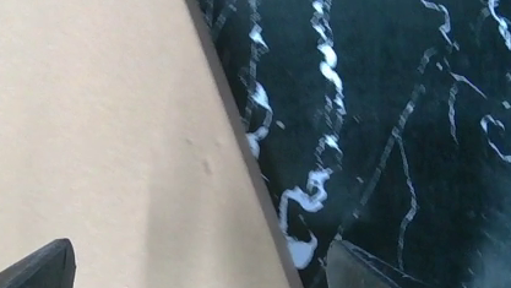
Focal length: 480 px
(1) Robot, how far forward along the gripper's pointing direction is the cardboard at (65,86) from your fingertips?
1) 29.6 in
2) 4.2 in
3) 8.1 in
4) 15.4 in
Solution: 2
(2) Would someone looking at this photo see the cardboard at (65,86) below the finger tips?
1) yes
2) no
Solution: 2
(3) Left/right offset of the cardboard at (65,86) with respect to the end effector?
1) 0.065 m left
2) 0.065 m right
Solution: 1
